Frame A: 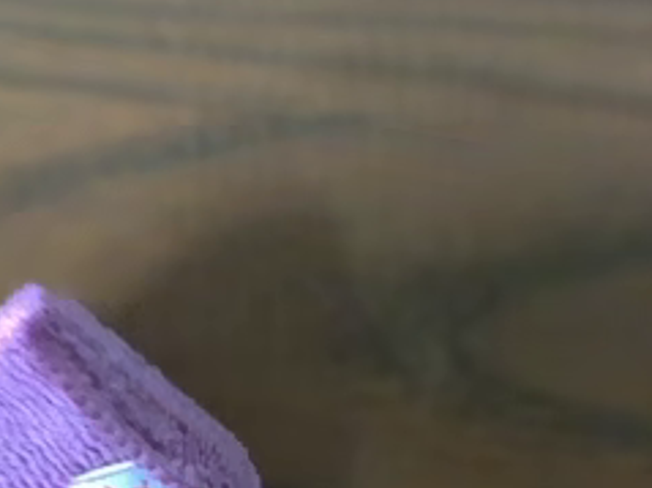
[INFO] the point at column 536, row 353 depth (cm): 16
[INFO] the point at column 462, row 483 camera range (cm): 16
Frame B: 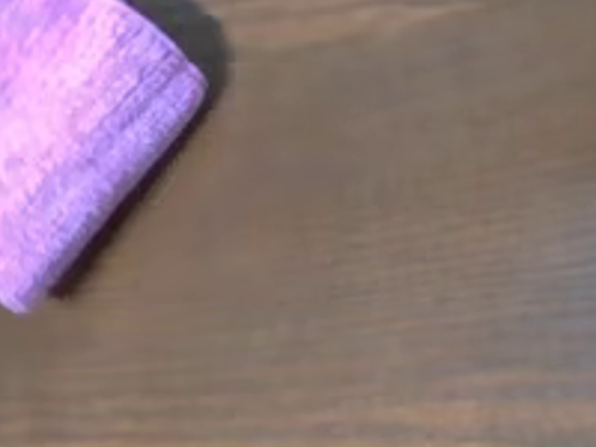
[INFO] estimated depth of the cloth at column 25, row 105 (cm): 40
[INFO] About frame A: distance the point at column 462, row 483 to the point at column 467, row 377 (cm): 2
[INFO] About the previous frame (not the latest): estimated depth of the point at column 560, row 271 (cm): 17
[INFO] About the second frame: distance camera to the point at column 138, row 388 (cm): 37
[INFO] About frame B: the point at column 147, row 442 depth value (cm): 36
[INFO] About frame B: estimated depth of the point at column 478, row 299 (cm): 32
